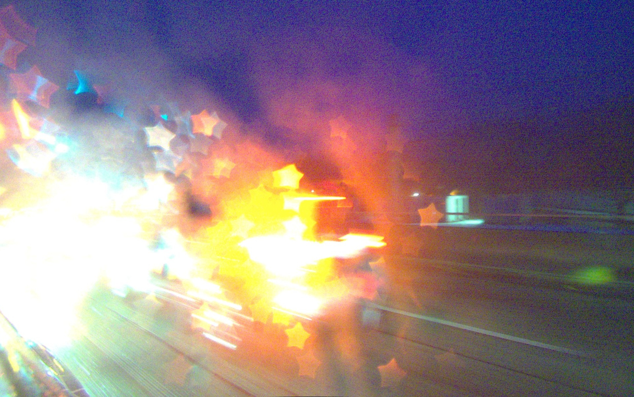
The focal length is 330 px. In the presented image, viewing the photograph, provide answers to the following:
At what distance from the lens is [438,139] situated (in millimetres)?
14028

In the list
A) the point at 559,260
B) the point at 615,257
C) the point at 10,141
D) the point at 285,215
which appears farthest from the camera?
the point at 10,141

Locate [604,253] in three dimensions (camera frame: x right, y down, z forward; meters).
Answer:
(5.00, 0.94, 5.64)

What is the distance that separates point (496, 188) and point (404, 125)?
889 inches

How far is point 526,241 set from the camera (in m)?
6.39

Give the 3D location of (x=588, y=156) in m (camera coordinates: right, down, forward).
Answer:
(26.05, -3.68, 31.01)

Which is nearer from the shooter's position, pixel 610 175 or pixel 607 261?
pixel 607 261

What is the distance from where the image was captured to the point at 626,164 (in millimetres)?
29167

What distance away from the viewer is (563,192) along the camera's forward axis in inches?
2605

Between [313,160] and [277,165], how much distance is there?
7.84m

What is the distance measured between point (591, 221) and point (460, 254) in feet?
7.76

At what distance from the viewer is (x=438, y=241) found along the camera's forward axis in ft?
24.6

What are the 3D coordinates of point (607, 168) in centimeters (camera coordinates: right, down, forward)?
(2729, -259, 3044)

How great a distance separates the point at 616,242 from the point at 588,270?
0.62 metres

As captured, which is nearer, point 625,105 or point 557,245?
point 557,245

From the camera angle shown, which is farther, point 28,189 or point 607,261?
point 28,189

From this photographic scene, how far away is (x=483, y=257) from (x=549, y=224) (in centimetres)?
137

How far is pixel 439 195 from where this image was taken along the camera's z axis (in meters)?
44.7

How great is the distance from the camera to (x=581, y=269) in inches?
228

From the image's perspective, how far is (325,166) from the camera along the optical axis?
62.1 meters

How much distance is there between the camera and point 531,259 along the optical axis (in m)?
6.28

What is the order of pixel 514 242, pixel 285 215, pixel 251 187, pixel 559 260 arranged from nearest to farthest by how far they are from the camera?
pixel 285 215 → pixel 251 187 → pixel 559 260 → pixel 514 242

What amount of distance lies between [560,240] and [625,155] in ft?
109
